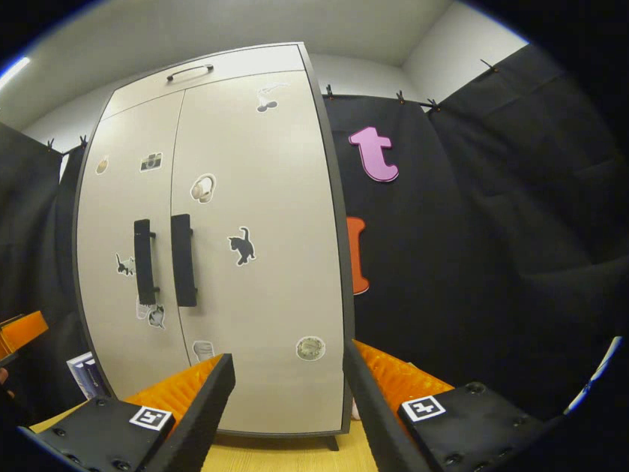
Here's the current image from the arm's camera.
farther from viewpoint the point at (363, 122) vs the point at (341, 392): the point at (363, 122)
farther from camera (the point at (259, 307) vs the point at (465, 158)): the point at (465, 158)
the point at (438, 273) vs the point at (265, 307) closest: the point at (265, 307)
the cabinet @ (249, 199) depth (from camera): 346 mm
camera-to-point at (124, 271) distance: 323 mm
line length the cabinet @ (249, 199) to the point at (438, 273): 819 mm
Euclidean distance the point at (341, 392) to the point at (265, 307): 225 mm
